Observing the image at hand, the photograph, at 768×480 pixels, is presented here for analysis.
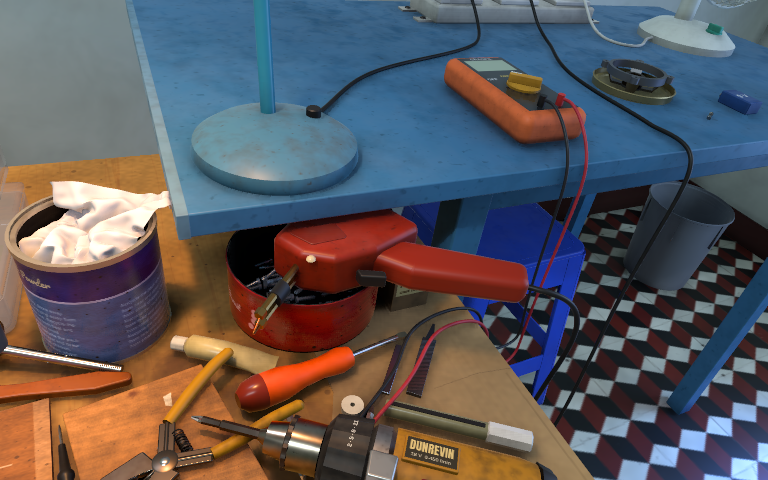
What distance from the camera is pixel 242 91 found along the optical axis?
590 millimetres

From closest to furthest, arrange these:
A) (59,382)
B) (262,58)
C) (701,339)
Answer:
(59,382) → (262,58) → (701,339)

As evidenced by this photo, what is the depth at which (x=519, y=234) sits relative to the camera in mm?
1044

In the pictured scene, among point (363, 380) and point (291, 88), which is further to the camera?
point (291, 88)

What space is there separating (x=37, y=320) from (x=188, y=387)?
0.135m

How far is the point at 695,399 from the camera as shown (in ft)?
4.238

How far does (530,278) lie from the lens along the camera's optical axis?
99.9 centimetres

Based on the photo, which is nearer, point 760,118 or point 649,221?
point 760,118

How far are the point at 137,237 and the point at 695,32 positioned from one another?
981mm

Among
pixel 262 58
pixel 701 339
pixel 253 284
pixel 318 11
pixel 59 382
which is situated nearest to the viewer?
pixel 59 382

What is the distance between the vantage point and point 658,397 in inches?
53.14

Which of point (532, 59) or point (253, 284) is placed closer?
point (253, 284)

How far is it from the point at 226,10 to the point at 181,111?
36.3cm

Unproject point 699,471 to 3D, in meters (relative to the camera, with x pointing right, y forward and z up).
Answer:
(0.694, 1.195, -0.510)

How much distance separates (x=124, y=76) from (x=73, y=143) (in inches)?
7.16

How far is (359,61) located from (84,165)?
14.55 inches

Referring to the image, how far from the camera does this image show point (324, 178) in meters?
0.445

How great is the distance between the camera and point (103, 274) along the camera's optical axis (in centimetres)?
39.1

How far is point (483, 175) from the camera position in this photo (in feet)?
1.657

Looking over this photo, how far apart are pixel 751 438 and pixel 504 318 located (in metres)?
0.632

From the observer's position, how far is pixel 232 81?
60.9 cm

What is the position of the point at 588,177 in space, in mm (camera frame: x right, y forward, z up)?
(213, 566, 65)

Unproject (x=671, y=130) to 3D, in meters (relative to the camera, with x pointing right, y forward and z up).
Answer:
(0.345, 0.652, 0.131)
